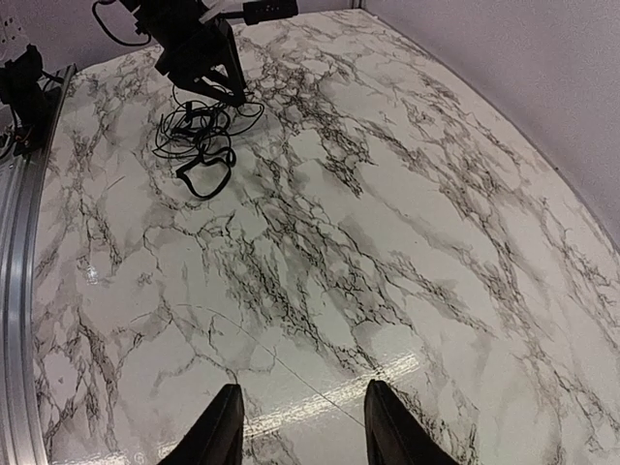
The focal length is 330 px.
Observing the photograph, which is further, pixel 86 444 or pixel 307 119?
pixel 307 119

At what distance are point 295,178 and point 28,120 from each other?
498 mm

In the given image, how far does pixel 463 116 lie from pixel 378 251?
291 millimetres

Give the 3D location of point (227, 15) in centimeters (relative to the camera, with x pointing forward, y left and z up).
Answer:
(28.2, 7.5, 21.3)

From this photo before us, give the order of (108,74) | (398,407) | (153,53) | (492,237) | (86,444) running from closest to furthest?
(398,407) < (86,444) < (492,237) < (108,74) < (153,53)

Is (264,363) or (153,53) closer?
(264,363)

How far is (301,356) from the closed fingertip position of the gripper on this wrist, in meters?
0.175

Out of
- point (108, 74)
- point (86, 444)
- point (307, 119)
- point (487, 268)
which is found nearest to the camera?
point (86, 444)

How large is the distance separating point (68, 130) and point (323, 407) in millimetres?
541

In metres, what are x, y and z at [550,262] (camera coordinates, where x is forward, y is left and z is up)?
(0.310, -0.287, -0.038)

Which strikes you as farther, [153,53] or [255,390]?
[153,53]

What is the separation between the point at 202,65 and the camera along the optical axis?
28.9 cm

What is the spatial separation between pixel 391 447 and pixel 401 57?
0.634 meters

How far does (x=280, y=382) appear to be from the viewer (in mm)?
249

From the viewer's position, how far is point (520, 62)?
16.20 inches

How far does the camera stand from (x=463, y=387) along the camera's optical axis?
0.242 meters

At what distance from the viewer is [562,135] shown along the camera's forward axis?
38.9cm

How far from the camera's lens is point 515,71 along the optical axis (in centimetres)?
42.9

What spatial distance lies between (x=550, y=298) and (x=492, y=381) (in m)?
0.122

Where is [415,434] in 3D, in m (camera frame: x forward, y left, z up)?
(0.063, -0.026, -0.047)

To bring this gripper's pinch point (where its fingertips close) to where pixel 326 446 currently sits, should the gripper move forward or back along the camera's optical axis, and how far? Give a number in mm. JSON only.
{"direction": "forward", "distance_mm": 126}

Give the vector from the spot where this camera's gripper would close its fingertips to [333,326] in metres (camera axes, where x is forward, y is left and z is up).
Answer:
(0.183, -0.026, -0.031)

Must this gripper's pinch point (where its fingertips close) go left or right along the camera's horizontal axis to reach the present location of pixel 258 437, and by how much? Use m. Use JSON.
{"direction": "left", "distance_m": 0.035}

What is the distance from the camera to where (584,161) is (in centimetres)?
36.4

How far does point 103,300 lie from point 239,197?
18.0cm

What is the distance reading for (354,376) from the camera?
252 mm

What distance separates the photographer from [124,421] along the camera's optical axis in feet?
0.725
